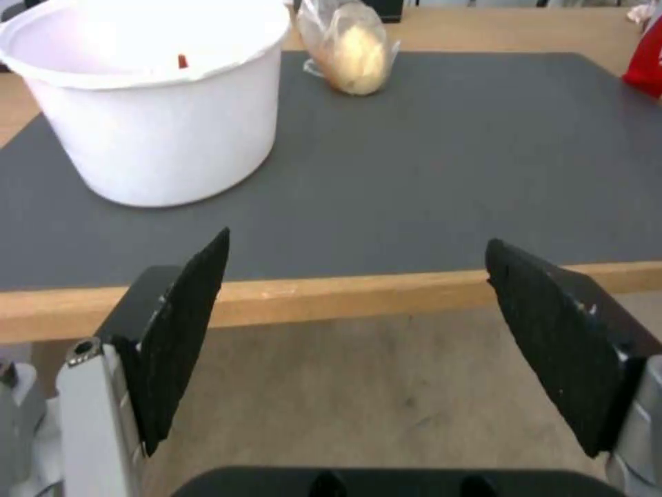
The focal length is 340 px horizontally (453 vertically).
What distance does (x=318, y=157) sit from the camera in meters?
0.343

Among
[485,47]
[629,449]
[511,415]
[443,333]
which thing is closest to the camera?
[629,449]

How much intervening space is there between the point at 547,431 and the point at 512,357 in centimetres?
20.0

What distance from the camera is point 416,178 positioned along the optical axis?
12.87 inches

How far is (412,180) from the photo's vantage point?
0.323 meters

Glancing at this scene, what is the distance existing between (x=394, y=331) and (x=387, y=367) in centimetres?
12.2

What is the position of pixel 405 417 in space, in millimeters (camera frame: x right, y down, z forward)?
(216, 364, 982)

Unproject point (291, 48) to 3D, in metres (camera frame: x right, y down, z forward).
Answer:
(-0.065, -0.248, 0.551)

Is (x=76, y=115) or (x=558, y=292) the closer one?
(x=558, y=292)

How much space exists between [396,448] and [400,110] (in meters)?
0.749

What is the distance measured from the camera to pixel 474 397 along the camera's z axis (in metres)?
1.024

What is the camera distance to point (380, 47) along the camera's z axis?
1.350 feet

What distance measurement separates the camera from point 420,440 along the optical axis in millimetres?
941

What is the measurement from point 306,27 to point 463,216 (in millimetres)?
269

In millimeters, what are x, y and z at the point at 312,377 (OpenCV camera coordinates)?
(-57, 299, 1065)

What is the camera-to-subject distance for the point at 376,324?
1.200 meters

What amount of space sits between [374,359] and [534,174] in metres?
0.833

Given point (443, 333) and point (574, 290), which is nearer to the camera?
point (574, 290)

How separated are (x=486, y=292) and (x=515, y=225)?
6.4 cm

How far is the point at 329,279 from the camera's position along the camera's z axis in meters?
0.246

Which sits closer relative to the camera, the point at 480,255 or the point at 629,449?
the point at 629,449

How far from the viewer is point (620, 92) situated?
0.472m

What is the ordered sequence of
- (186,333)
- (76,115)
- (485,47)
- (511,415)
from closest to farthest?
(186,333) < (76,115) < (485,47) < (511,415)
